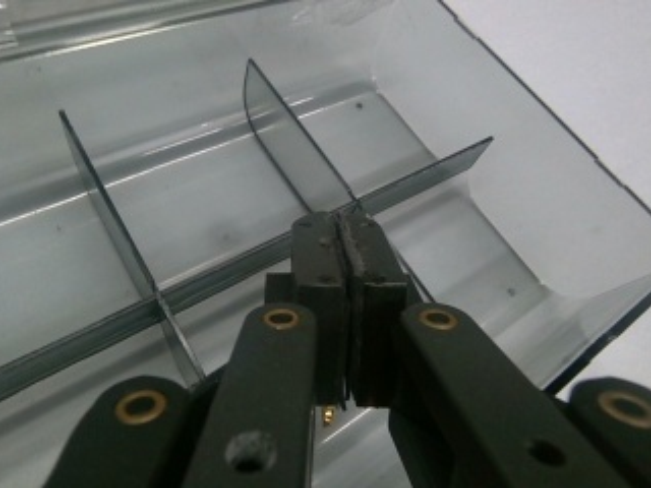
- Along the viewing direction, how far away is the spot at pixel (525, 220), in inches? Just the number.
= 6.1
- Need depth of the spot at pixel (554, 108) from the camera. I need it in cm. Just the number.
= 21.3
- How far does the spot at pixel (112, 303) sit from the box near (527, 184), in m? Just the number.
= 0.133
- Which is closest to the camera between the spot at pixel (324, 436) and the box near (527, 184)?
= spot at pixel (324, 436)
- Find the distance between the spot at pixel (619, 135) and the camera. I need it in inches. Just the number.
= 8.5
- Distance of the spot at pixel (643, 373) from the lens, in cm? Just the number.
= 15.7
